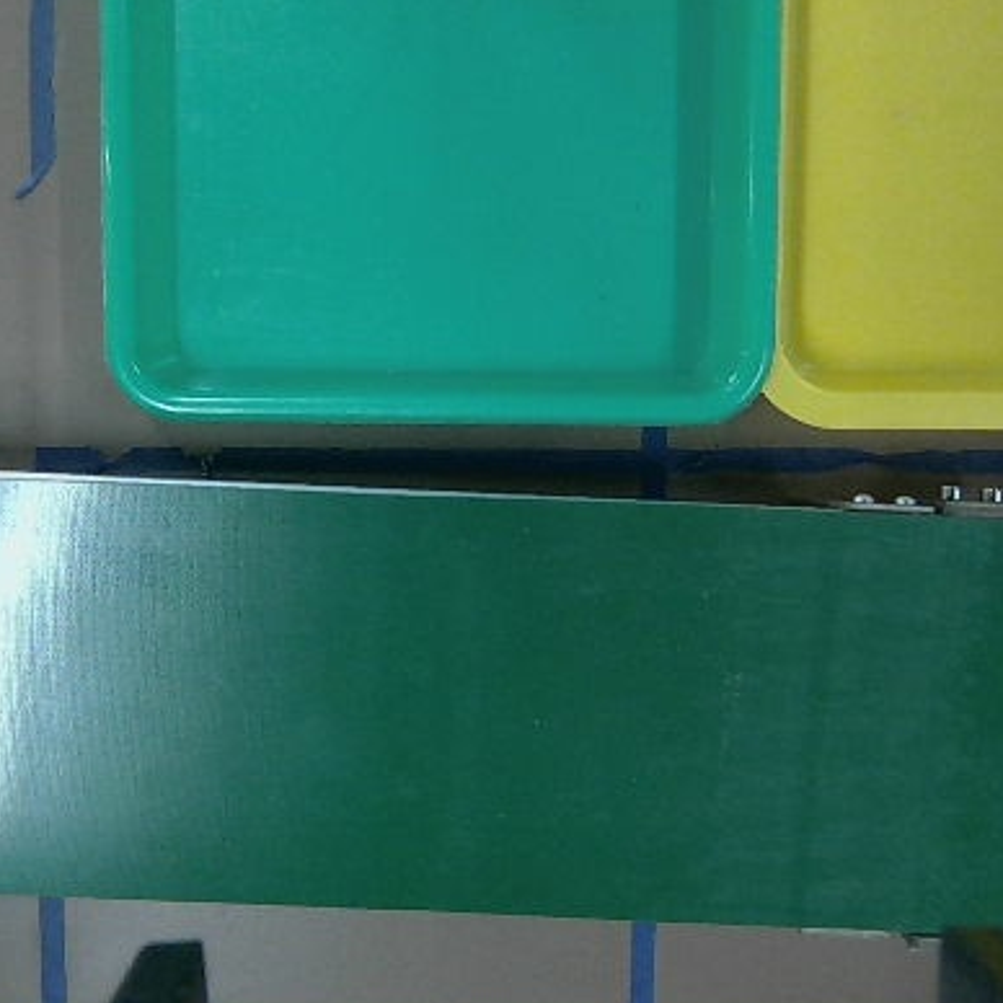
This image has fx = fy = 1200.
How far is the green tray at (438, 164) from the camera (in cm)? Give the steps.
Actual size ≈ 24.8 cm
Opposite edges: (107, 165), (776, 165)
Apparent size = 776 − 107 = 669 px
Distance from the camera = focal length × actual size ÷ apparent size = 1200 × 24.8 ÷ 669 = 44.5 cm
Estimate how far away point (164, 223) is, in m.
0.467
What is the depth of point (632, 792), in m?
0.421
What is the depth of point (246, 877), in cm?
42.3
